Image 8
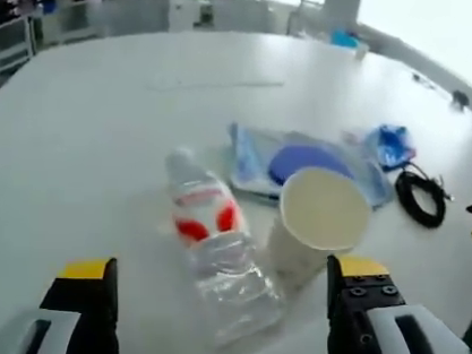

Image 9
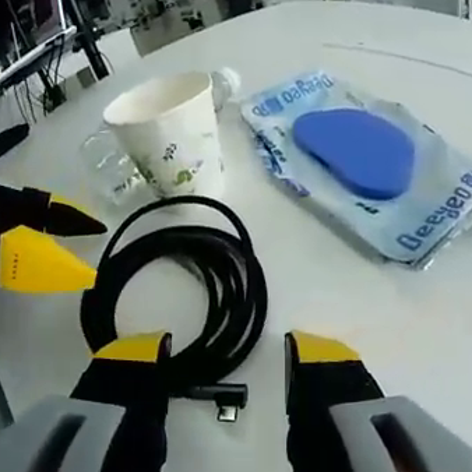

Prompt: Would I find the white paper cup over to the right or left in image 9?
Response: left

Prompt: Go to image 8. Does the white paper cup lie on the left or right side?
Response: right

